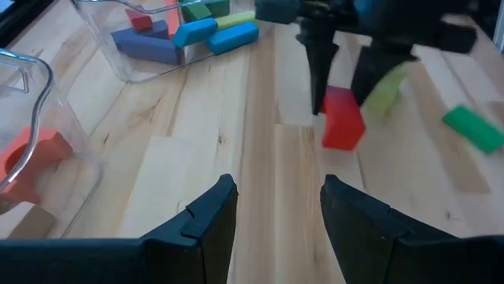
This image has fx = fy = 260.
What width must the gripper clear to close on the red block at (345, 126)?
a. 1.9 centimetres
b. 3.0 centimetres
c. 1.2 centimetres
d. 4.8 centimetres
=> b. 3.0 centimetres
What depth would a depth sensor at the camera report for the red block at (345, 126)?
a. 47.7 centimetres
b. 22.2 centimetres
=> b. 22.2 centimetres
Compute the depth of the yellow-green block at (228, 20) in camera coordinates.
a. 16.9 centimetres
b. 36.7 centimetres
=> b. 36.7 centimetres
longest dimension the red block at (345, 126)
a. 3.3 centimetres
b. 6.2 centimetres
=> b. 6.2 centimetres
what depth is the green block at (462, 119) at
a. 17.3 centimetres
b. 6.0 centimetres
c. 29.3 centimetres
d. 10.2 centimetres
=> c. 29.3 centimetres
